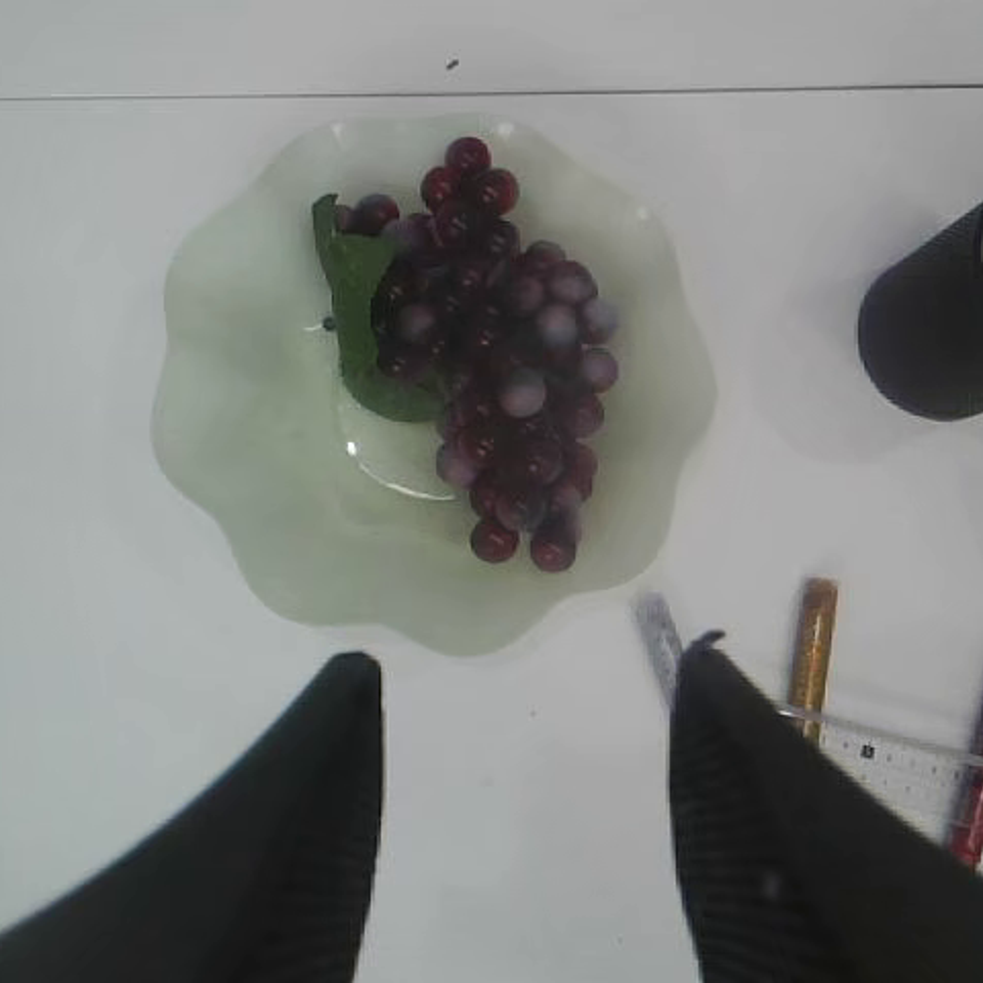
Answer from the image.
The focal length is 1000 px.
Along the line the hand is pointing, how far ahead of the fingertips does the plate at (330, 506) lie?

29.0 cm along the approach axis.

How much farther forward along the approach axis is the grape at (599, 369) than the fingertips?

Approx. 27.8 cm.

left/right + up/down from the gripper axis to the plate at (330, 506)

Shift 8.0 cm left and 10.0 cm down.

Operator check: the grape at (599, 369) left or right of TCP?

Going by the photo, right.

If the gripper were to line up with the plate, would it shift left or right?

I'd say left.

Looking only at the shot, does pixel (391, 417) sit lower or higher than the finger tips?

Pixel (391, 417) is higher in the shot.

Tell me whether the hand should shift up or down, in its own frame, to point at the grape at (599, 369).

Go down.

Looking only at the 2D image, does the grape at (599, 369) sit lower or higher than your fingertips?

In the 2D image, the grape at (599, 369) appears higher than the fingertips.

